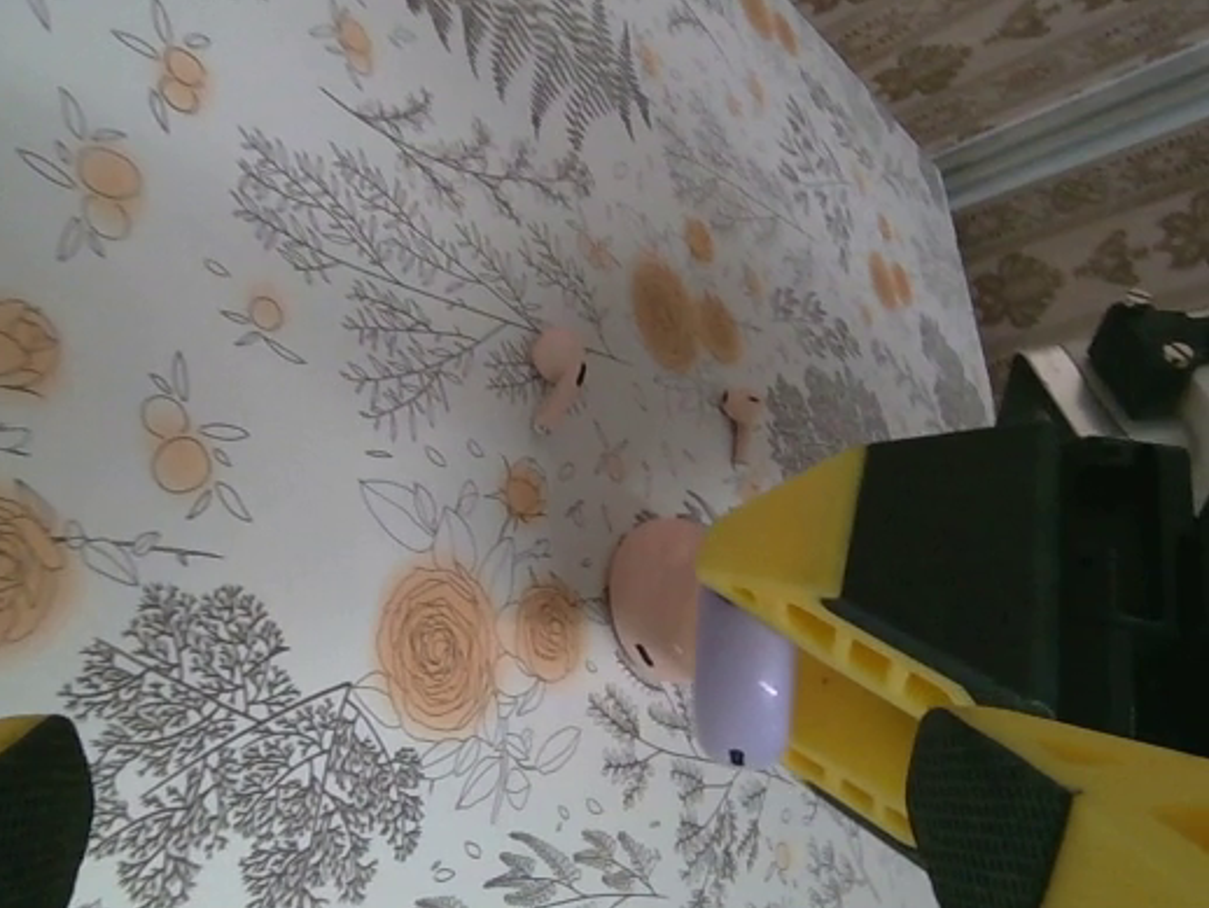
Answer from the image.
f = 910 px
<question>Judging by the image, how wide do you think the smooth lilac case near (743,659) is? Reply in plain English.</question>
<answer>It measures about 1.9 cm.</answer>
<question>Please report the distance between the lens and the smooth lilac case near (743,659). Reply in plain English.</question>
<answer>The camera is 18.4 cm from the smooth lilac case near (743,659).</answer>
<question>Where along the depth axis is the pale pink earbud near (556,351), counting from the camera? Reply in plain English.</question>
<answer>It's 27.2 cm away.</answer>
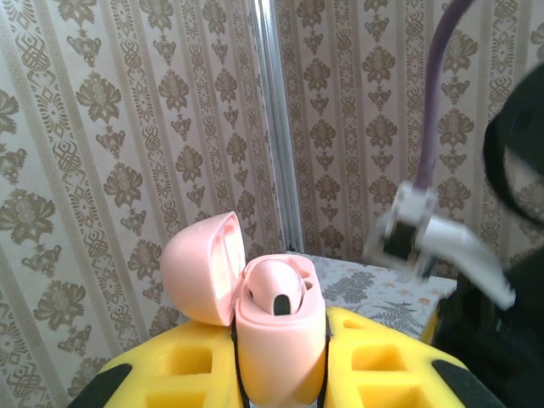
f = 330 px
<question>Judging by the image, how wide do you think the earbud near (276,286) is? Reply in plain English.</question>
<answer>It measures about 1.3 cm.</answer>
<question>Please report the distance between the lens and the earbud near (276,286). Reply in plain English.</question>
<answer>The camera is 6.9 cm from the earbud near (276,286).</answer>
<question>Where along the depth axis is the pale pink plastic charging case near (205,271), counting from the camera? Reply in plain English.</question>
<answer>It's 6.6 cm away.</answer>
